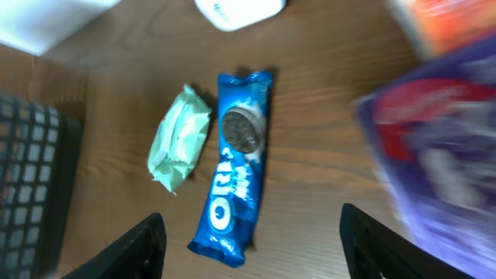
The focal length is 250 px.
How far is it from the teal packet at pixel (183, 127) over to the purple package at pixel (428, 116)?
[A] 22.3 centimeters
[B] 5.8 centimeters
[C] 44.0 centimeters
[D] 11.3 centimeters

A

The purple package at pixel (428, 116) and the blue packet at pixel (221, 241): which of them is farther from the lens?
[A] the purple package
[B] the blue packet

B

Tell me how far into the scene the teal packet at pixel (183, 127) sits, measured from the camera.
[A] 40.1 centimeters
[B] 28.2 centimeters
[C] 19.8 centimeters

B

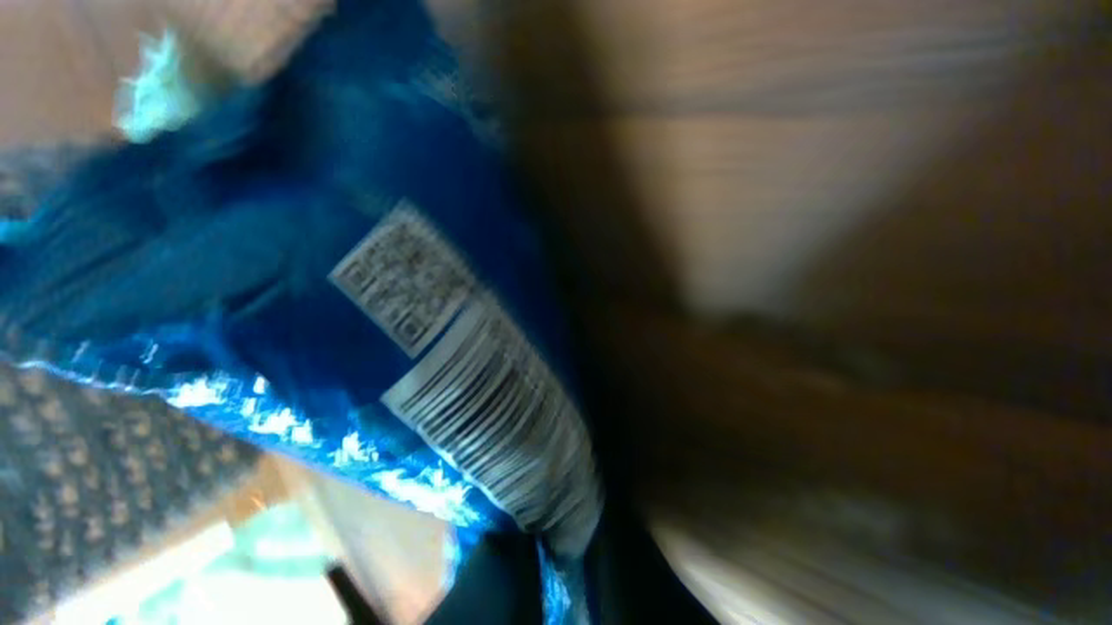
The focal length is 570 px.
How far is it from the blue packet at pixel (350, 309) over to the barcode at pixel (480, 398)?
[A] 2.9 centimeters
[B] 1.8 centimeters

B

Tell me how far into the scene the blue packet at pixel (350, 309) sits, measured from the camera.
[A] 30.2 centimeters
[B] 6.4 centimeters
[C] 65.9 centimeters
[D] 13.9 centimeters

B

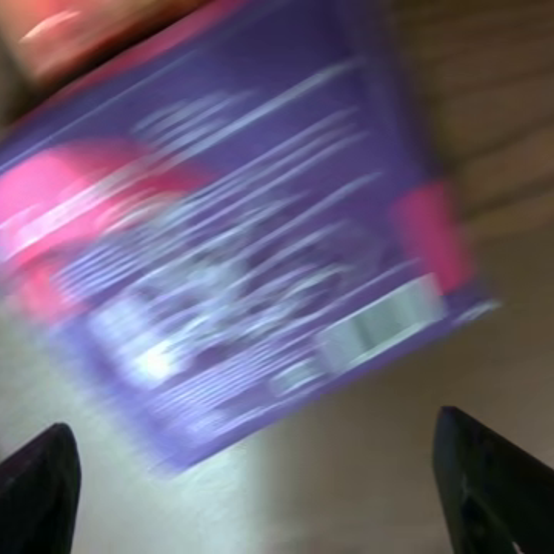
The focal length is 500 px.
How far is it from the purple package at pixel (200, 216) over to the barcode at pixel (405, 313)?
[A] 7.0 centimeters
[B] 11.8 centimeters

A

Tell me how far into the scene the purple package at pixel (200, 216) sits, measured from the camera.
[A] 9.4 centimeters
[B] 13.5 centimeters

B

